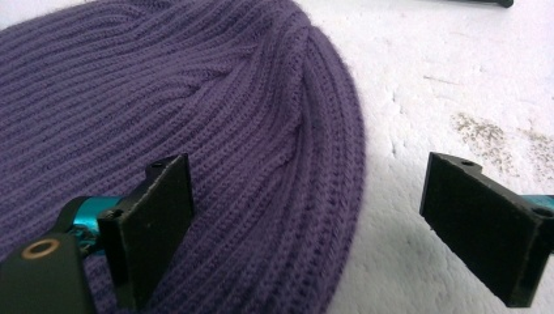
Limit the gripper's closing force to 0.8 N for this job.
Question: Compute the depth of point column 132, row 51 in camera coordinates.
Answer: 0.152 metres

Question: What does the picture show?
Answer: A purple ribbed knit item, possibly a beanie, lies on a scuffed white surface, with black gripper fingers at the left and right edges.

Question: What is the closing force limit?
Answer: 0.8 N

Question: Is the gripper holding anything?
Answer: Nothing appears to be gripped.

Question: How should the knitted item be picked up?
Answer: Gently pinch a fold of the fabric.

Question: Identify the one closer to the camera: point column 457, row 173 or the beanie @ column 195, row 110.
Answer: Point column 457, row 173

